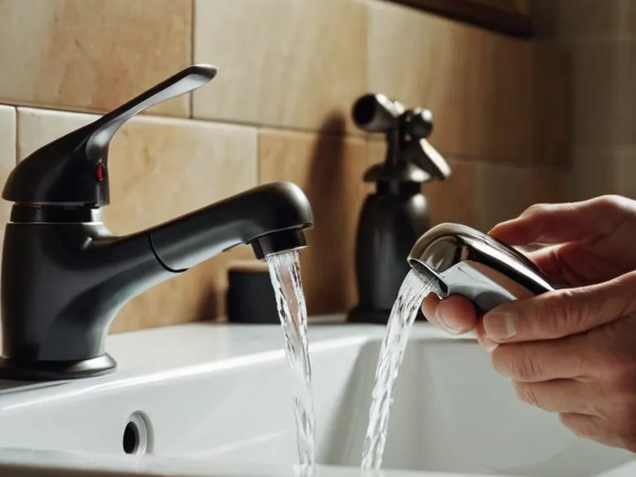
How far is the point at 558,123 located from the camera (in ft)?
5.57

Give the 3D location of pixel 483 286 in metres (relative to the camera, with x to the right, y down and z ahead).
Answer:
(0.10, 0.03, 0.71)

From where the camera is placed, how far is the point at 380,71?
1.33m

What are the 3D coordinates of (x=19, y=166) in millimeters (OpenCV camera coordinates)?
(-190, -46, 787)

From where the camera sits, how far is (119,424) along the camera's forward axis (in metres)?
0.76

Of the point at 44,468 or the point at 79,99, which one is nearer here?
the point at 44,468

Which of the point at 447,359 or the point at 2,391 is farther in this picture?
the point at 447,359

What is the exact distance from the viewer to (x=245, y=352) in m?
0.91

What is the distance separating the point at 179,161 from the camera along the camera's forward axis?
106 cm

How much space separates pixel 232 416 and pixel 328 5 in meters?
0.53

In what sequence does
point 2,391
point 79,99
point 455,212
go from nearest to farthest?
point 2,391 → point 79,99 → point 455,212

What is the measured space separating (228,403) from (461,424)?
0.26 m

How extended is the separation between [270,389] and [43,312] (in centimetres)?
19

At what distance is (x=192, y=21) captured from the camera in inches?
42.0

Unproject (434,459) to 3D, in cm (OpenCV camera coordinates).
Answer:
(10, 19, 102)

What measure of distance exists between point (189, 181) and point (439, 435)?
0.31 m

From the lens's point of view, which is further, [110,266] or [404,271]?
[404,271]

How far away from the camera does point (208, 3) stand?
1087 millimetres

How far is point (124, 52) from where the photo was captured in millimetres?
996

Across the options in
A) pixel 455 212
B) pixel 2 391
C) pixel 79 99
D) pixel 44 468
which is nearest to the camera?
pixel 44 468

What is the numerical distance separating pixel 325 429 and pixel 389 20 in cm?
55

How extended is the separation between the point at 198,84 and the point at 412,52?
679mm

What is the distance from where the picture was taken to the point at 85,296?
0.79 m
